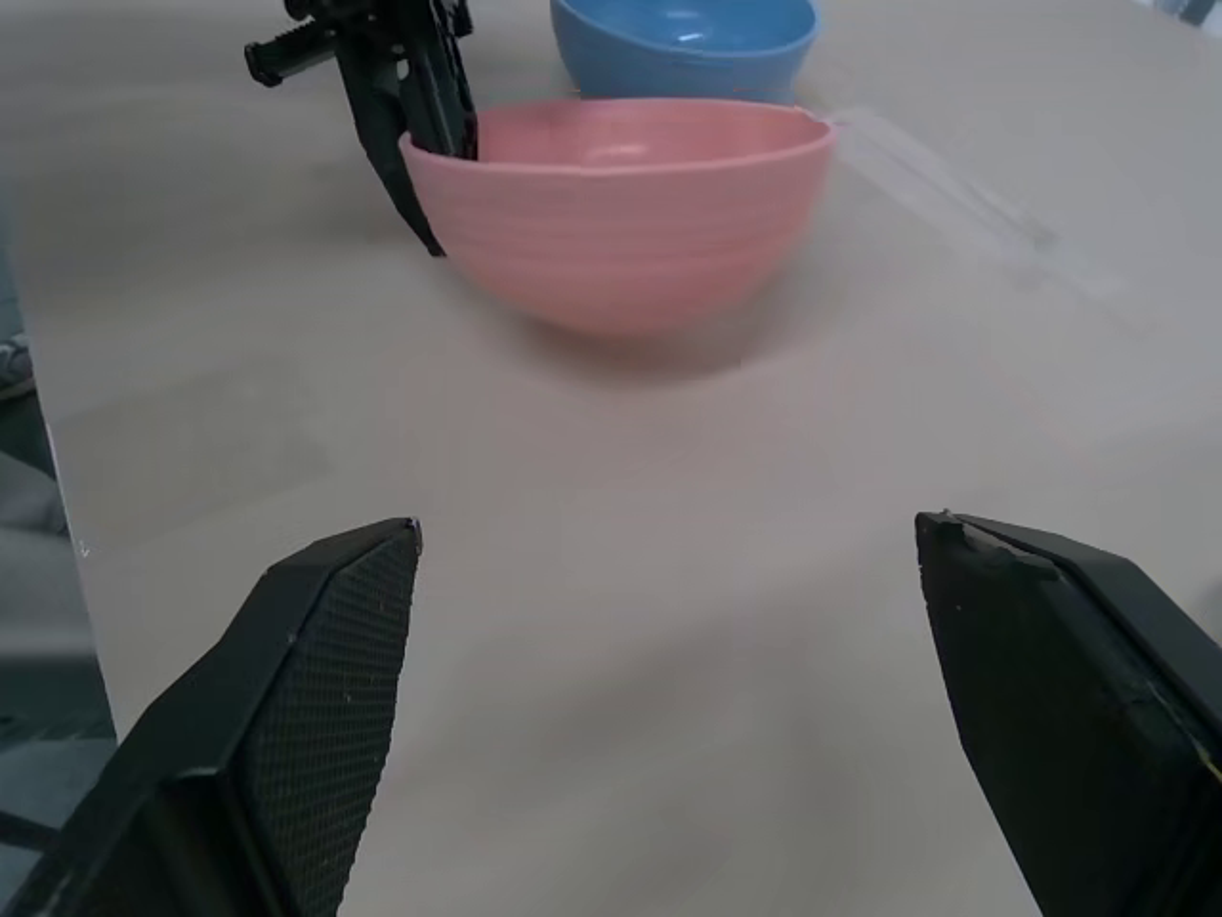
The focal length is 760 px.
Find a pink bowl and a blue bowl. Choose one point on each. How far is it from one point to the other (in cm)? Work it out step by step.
Pink bowl: pixel (697, 234), depth ≈ 21.7 cm
Blue bowl: pixel (625, 48), depth ≈ 32.0 cm
Offset in the image plane ≈ 11.2 cm
Depth offset = 32.0 - 21.7 = 10.3 cm
Total distance = sqrt(offset in the image plane^2 + depth offset^2) = sqrt(11.2^2 + 10.3^2) = 15.2 cm
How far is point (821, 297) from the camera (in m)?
0.319
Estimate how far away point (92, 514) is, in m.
0.219
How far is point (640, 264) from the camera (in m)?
0.220
